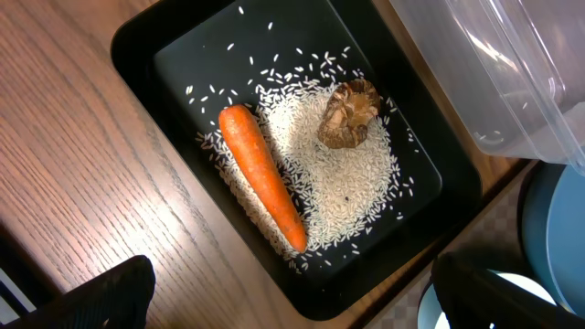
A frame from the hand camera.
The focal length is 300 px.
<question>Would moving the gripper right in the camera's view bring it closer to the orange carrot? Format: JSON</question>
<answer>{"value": "no"}</answer>
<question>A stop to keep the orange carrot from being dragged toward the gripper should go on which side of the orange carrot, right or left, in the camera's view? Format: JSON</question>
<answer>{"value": "right"}</answer>
